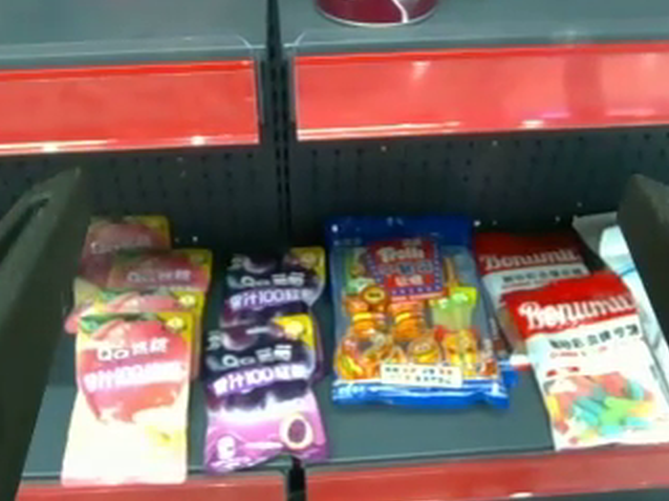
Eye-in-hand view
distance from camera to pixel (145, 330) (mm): 665
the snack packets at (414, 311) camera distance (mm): 693
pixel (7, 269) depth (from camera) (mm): 95
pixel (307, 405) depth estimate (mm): 635
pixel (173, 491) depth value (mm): 599
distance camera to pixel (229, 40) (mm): 317
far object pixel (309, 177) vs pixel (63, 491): pixel (309, 177)
